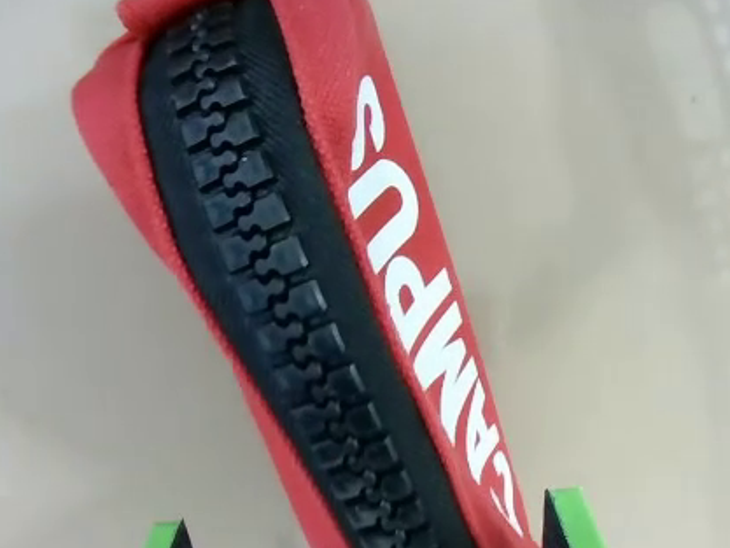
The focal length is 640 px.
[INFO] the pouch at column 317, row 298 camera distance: 105 mm
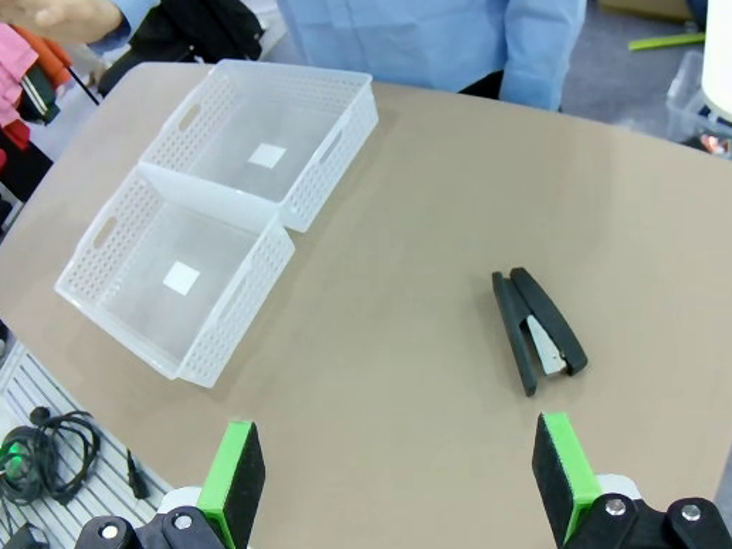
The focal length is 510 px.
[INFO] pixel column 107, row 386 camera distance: 608 mm
